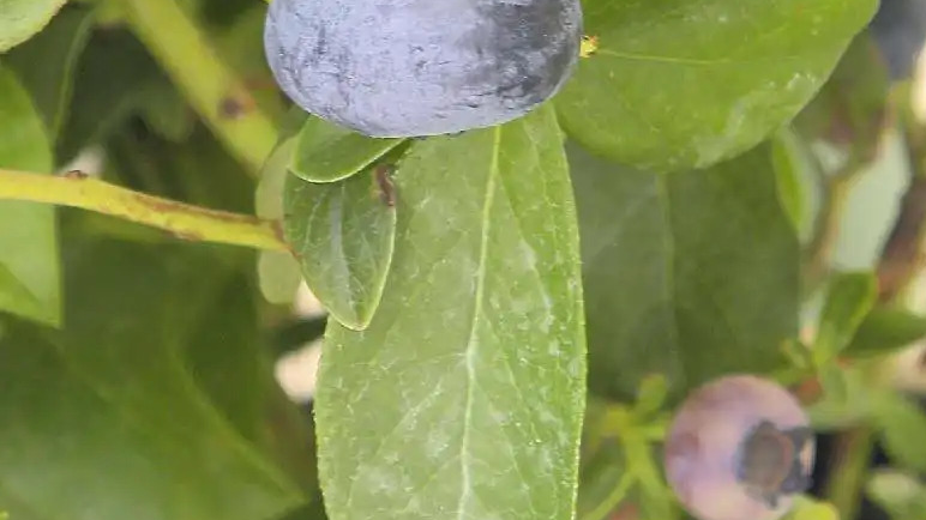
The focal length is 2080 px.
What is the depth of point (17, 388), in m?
0.18
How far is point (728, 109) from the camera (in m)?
0.14
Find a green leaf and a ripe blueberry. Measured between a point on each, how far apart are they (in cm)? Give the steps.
Green leaf: at (464, 397), depth ≈ 13.4 cm
Ripe blueberry: at (424, 22), depth ≈ 11.4 cm
Gap across the image ≈ 2.2 cm
Depth gap = 13.4 − 11.4 = 2.0 cm
Total distance = √(gap across the image² + depth gap²) = √(2.2² + 2.0²) = 3.0 cm
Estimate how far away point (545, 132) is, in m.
0.14
